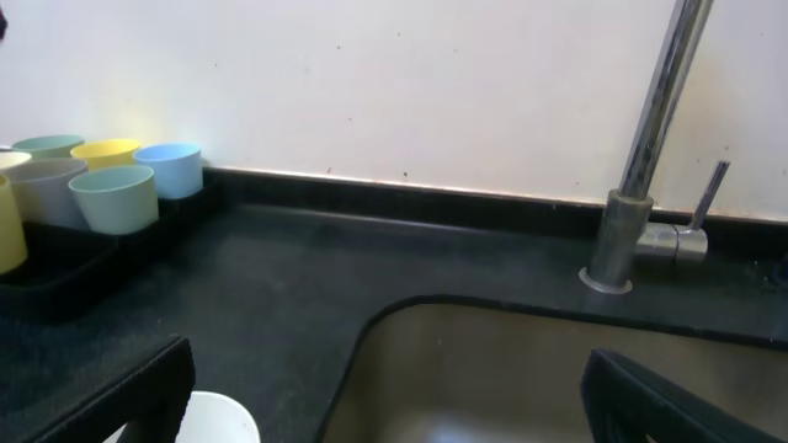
Prompt: How far must I translate sideways so my jaws align with the faucet @ (x=631, y=235)? Answer in a sentence.
Response: Laterally, the faucet @ (x=631, y=235) lies away from the gripper tips by 20.7 centimeters right.

Prompt: how much further forward from the fingertips to the faucet @ (x=631, y=235)
Answer in a sentence.
Response: Measured along the approach axis, the fingertips are short of the faucet @ (x=631, y=235) by 23.9 centimeters.

